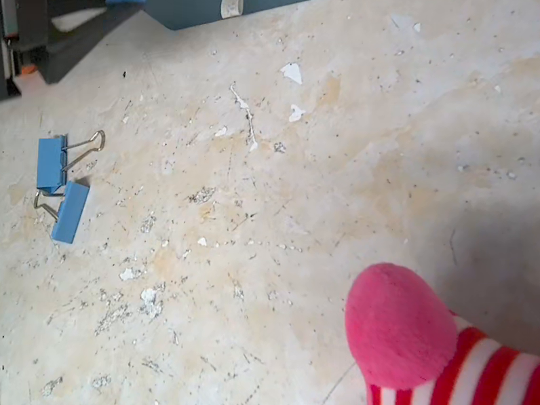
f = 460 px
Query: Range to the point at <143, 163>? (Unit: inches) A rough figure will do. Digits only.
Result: 14
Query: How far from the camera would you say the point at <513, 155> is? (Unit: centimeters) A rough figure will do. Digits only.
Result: 24
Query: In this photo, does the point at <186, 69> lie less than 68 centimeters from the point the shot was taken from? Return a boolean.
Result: true
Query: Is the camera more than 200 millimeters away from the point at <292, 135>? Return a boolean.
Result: true
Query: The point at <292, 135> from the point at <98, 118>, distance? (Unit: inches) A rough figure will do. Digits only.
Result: 8
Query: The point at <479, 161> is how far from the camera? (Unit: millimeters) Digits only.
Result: 248
